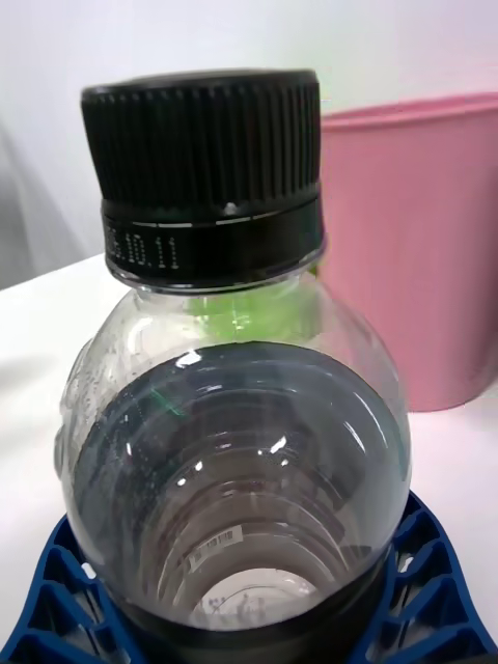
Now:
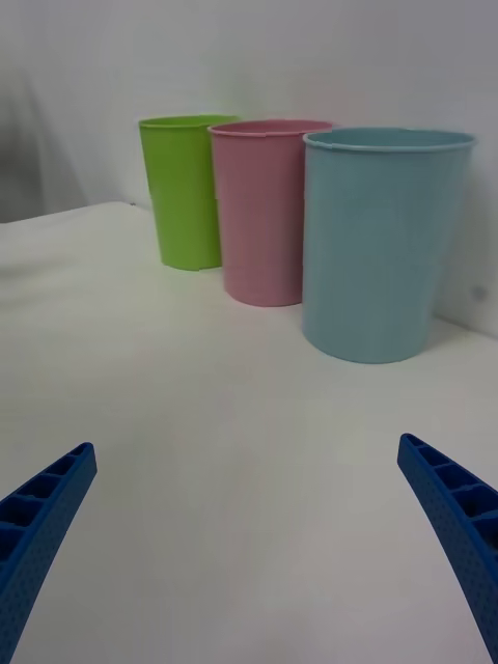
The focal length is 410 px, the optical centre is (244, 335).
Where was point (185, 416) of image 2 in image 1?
out of view
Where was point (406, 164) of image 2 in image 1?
out of view
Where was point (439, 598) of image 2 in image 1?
out of view
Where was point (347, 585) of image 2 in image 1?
out of view
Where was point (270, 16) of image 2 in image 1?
out of view
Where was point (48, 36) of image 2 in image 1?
[15, 68]
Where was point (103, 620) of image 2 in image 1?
out of view
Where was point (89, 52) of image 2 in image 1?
[67, 75]
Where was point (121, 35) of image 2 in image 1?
[108, 43]
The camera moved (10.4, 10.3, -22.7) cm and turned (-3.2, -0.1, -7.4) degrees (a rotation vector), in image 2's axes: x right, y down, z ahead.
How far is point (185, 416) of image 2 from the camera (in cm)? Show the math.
In image 1: out of view, so can't triangulate
Depth by eye ≈ 39.4 cm
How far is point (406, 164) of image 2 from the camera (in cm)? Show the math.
In image 1: out of view, so can't triangulate
Depth by eye ≈ 33.9 cm
